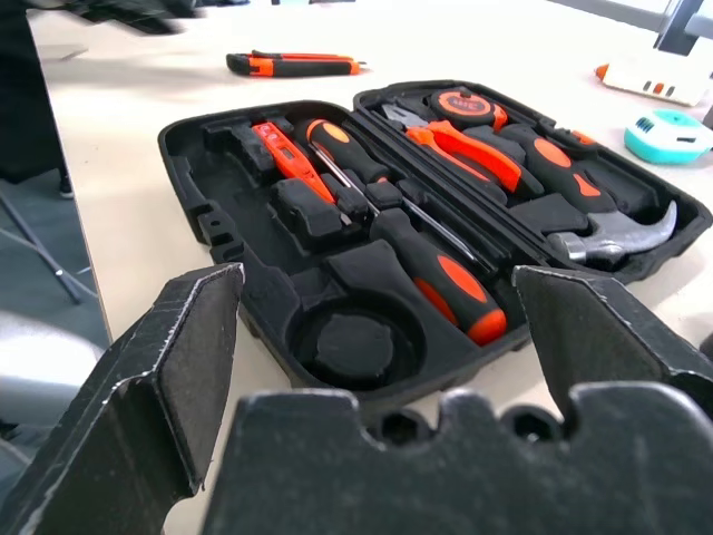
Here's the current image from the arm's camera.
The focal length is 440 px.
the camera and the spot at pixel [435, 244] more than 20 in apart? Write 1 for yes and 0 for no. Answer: 0
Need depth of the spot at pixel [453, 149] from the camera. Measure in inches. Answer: 12.6
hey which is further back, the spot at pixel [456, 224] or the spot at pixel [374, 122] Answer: spot at pixel [374, 122]
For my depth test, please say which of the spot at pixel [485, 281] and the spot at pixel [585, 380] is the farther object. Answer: spot at pixel [485, 281]
